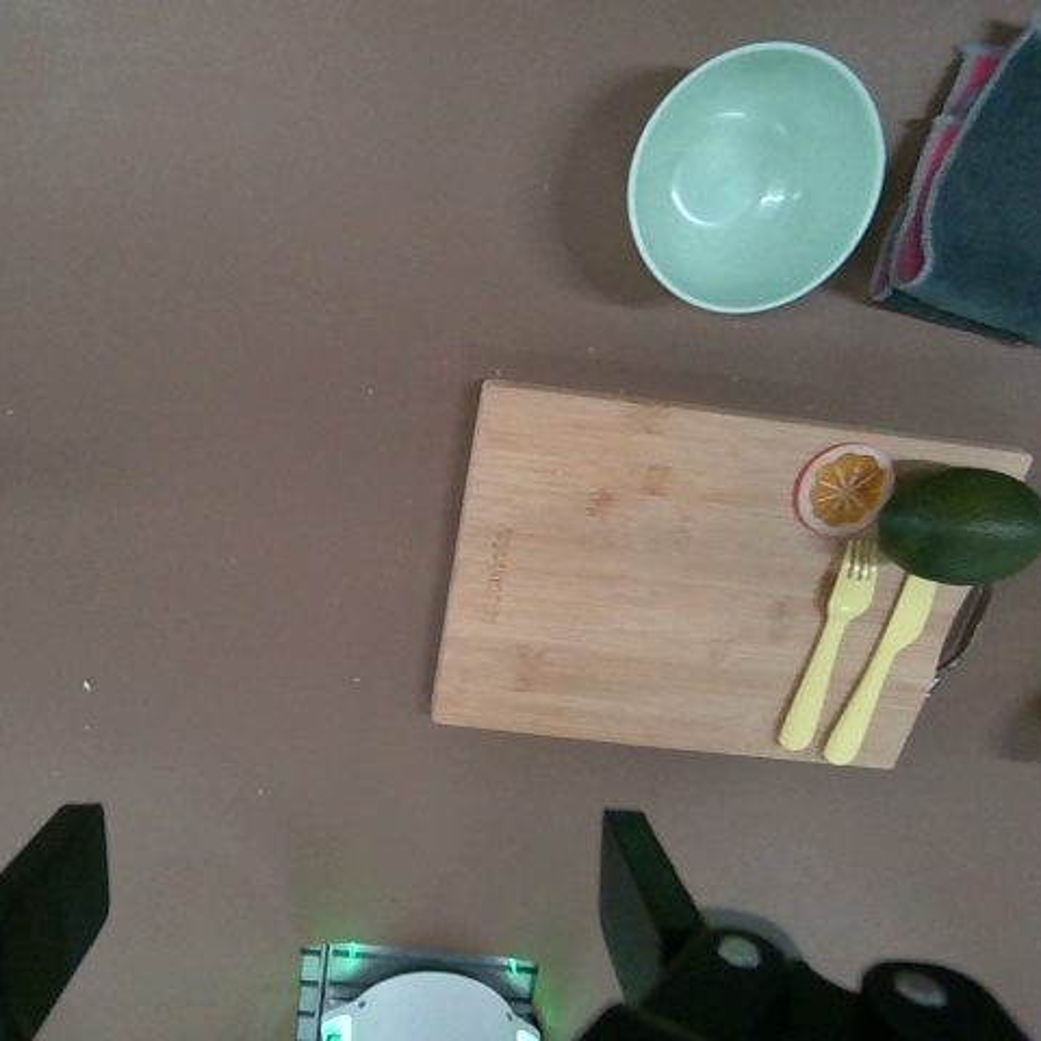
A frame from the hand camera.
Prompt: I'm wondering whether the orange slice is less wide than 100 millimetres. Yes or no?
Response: Yes

